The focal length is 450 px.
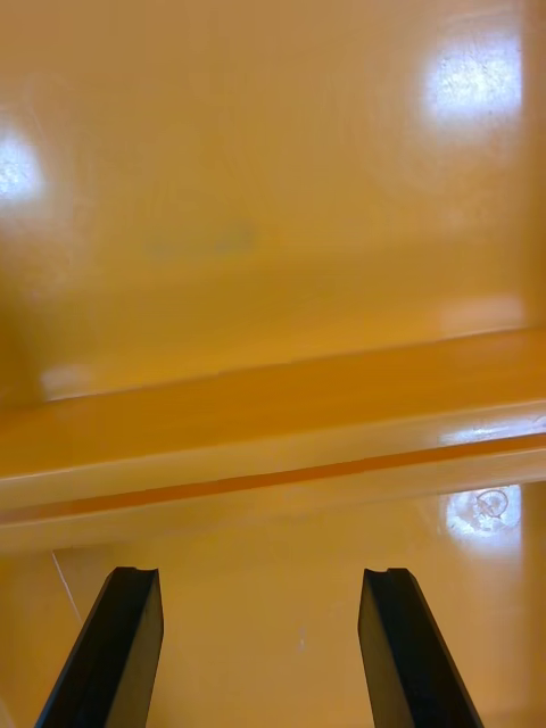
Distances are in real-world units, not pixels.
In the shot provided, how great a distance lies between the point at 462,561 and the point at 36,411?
0.255 metres

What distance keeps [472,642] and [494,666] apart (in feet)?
0.091

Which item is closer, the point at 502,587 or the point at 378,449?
the point at 378,449

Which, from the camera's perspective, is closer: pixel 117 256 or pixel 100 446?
pixel 100 446

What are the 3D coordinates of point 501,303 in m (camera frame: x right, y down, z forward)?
(0.115, -0.029, 0.215)

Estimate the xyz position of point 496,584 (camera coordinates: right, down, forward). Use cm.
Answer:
(14.3, 13.5, 27.2)

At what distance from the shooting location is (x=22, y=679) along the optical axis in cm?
22.5

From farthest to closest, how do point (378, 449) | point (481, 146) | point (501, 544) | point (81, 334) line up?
point (501, 544)
point (81, 334)
point (481, 146)
point (378, 449)

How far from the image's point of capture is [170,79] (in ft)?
0.605

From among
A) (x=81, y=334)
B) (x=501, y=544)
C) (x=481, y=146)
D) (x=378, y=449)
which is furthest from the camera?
(x=501, y=544)

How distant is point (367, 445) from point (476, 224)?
116 mm

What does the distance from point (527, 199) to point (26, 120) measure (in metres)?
0.222

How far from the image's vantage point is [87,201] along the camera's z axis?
0.200 m

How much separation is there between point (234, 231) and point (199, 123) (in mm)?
47

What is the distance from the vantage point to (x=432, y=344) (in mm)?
222

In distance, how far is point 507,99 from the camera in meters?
0.187

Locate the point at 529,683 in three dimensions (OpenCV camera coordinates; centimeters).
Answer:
(17.9, 21.5, 29.9)

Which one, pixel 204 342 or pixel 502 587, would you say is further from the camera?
pixel 502 587

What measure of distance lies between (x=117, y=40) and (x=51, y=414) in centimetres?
16.8

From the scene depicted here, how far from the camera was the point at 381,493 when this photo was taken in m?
0.173

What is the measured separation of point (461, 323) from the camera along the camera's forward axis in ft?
0.717

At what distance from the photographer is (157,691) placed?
301 mm

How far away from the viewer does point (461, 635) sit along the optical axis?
28.5 cm
